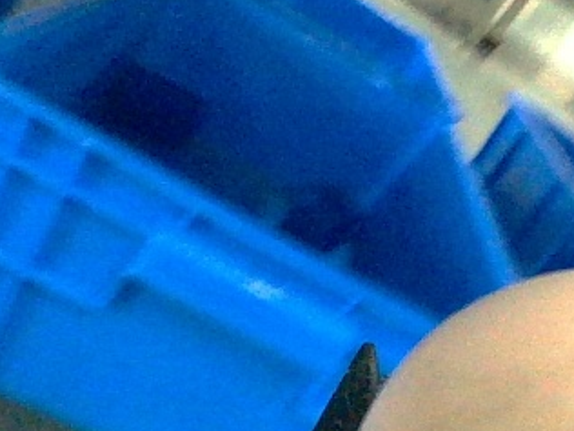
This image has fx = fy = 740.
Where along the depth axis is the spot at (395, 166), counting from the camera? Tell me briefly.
The depth at the spot at (395, 166) is 73.1 centimeters.
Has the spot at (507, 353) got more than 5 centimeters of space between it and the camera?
yes
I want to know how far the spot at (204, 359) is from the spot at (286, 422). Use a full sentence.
Going straight from the spot at (204, 359) to the spot at (286, 422) covers 5.4 centimeters.
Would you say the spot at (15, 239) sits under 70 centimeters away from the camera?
yes
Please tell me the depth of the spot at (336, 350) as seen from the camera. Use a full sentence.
From the viewpoint of this photo, the spot at (336, 350) is 32.7 centimeters away.
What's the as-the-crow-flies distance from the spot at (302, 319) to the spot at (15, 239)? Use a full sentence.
Between the spot at (302, 319) and the spot at (15, 239), the distance is 12.9 centimeters.
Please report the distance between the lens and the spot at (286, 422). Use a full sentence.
The camera's distance to the spot at (286, 422) comes out to 37.0 centimeters.
